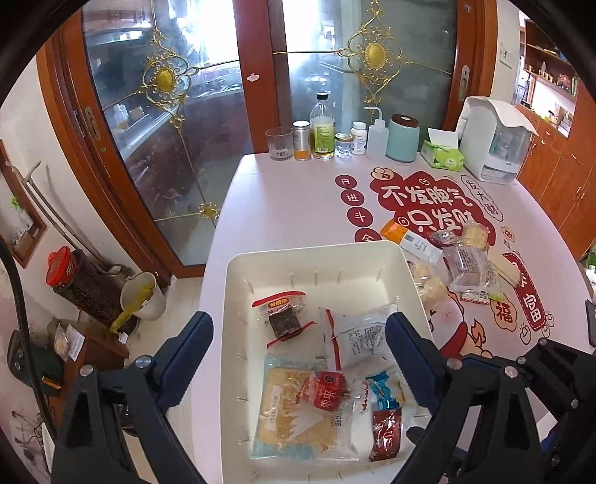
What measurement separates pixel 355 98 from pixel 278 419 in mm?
787

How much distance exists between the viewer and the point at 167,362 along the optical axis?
69 millimetres

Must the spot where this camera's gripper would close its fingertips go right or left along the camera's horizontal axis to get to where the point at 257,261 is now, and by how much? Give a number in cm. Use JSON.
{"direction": "left", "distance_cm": 5.5}

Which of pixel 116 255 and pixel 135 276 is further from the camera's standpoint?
pixel 135 276

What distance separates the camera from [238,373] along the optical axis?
0.257m

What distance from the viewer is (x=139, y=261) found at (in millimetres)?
1039

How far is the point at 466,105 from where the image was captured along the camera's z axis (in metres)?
0.477

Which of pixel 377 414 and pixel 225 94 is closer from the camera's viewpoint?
pixel 377 414

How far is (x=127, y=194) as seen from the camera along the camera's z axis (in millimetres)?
777

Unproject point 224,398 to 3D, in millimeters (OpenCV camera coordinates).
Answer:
(-76, 156, 199)

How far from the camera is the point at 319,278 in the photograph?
0.361 metres

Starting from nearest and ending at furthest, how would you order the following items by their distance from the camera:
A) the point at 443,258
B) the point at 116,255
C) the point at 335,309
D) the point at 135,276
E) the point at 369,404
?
the point at 369,404
the point at 335,309
the point at 443,258
the point at 116,255
the point at 135,276

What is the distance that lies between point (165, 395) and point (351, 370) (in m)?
0.236

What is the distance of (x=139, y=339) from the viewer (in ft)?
3.338

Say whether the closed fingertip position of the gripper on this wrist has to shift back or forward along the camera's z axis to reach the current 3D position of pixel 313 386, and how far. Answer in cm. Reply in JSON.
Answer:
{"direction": "forward", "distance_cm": 9.5}

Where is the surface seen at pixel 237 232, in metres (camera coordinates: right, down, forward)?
(-0.120, -0.041, 0.459)

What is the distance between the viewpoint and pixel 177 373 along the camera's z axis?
0.227 ft

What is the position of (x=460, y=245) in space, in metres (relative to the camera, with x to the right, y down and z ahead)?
(0.322, -0.013, 0.368)

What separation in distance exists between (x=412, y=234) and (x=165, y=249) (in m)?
1.133

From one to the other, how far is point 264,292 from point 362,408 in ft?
0.756

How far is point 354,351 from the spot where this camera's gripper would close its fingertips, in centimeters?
16.6

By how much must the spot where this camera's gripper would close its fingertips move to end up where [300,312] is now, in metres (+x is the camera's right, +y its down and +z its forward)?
(0.005, 0.053, 0.196)

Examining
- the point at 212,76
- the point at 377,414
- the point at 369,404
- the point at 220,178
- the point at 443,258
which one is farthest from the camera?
the point at 220,178

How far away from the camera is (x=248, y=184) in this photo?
56.8 cm

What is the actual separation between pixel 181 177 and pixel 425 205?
836mm

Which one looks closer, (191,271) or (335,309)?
(335,309)

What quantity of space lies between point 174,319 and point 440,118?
155.3 cm
